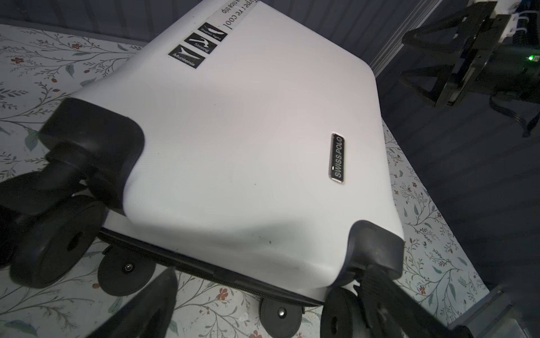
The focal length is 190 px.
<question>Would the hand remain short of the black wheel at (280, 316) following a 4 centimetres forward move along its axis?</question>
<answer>yes</answer>
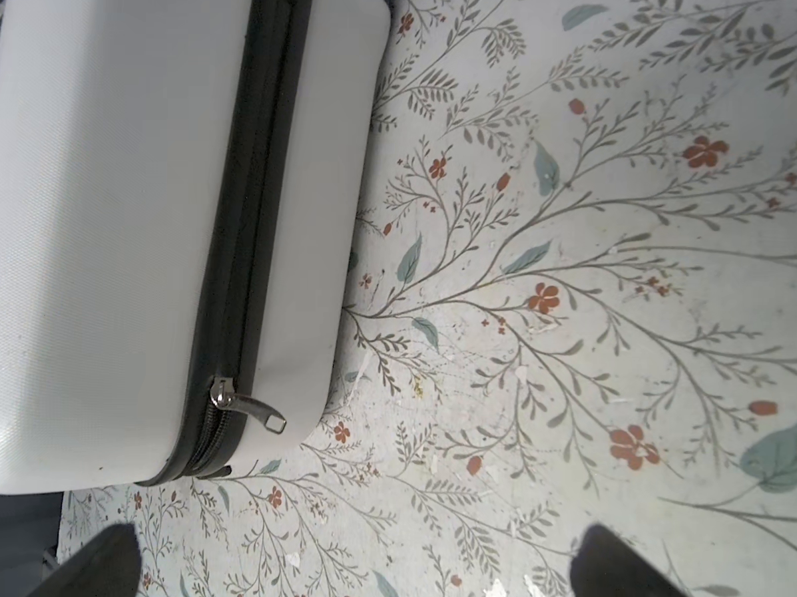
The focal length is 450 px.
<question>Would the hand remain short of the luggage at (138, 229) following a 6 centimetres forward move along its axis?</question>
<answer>yes</answer>
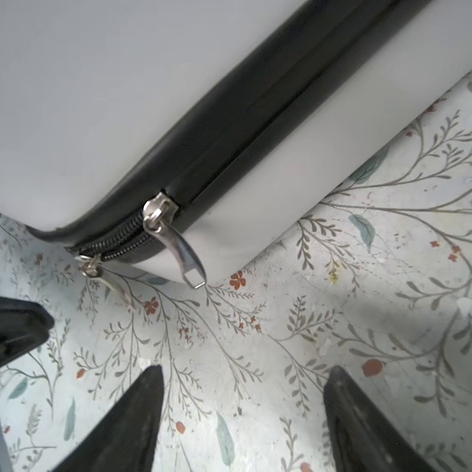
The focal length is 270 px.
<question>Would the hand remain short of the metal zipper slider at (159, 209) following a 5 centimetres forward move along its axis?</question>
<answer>no</answer>
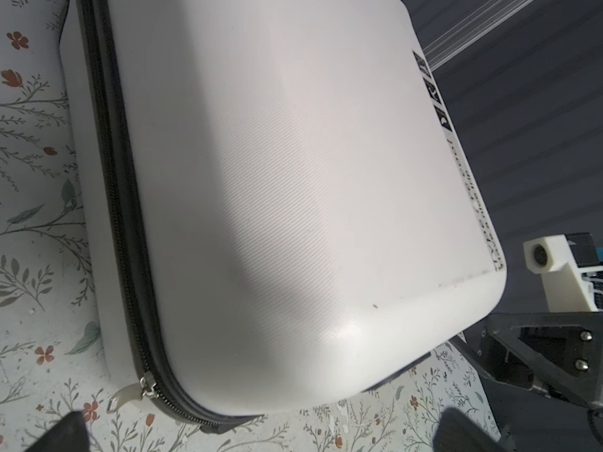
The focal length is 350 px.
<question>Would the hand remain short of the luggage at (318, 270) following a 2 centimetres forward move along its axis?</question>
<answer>yes</answer>
